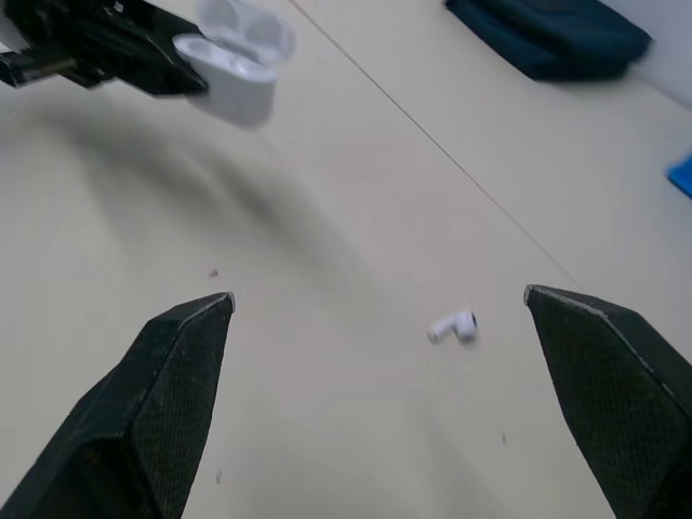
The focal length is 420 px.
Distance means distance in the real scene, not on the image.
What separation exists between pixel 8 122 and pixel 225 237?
17.5 cm

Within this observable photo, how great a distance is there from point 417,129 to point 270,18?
0.673 feet

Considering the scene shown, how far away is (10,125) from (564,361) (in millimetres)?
356

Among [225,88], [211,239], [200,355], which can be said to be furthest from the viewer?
[211,239]

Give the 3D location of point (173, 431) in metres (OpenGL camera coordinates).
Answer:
(-0.028, -0.028, -0.068)

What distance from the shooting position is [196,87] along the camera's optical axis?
0.630 feet

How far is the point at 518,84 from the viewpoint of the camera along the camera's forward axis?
490 mm

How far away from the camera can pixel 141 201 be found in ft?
0.88

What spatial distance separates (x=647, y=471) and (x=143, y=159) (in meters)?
0.31

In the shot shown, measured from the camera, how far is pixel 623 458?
67 mm

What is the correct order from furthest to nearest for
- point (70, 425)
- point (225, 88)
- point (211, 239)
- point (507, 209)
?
point (507, 209) → point (211, 239) → point (225, 88) → point (70, 425)

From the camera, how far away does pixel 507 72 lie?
501mm

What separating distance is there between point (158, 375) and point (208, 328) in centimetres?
2.3

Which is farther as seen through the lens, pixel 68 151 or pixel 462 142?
pixel 462 142

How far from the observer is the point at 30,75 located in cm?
20.3

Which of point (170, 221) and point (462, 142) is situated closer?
point (170, 221)

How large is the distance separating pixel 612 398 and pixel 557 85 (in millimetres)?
541

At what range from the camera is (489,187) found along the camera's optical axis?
1.164 feet

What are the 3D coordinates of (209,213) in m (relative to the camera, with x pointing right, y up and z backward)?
(-0.090, 0.031, -0.275)

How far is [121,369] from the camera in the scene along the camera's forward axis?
0.215ft

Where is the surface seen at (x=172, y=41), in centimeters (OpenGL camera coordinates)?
(-8.4, 10.5, -20.0)

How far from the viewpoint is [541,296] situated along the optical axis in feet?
0.32

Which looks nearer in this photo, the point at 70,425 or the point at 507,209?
the point at 70,425
